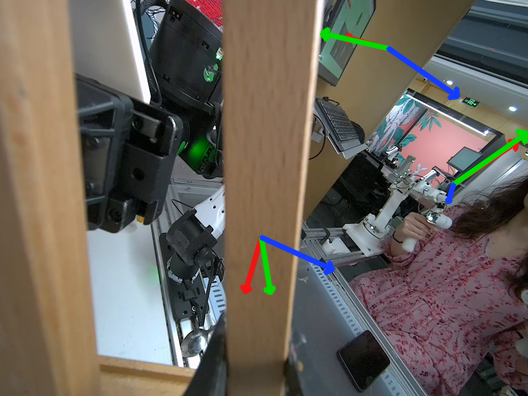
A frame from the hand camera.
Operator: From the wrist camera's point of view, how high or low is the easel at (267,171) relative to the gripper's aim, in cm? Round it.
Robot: 7 cm up
